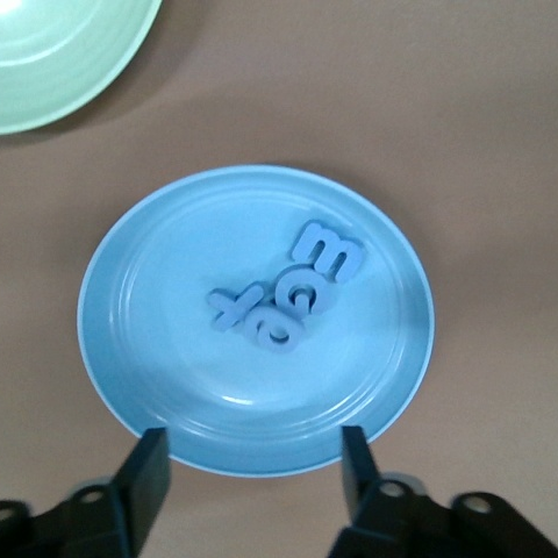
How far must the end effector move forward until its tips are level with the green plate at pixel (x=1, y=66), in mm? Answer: 63 millimeters
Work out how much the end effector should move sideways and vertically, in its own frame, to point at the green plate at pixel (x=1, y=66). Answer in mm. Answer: left 120 millimeters; up 153 millimeters
